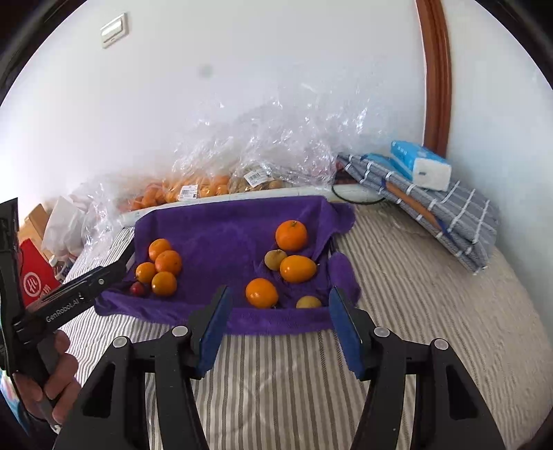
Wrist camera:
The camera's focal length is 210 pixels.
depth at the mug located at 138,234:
Not found.
small red fruit pixel:
137,288
farther from viewpoint the surface at 165,261 vs the surface at 143,211:
The surface at 143,211.
measured distance the surface at 320,366 to the purple towel located at 221,228:
26.0 centimeters.
